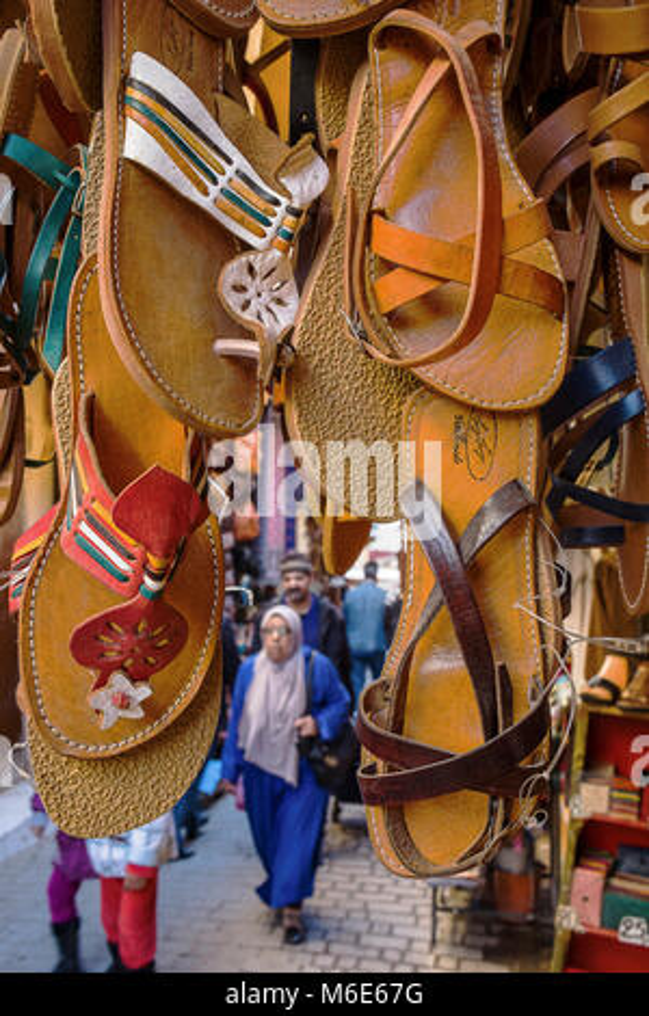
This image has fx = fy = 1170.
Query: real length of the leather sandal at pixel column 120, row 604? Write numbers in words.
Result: eleven inches
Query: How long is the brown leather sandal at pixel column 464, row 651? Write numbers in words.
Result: nine inches
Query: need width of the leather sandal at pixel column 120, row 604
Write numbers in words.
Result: four inches
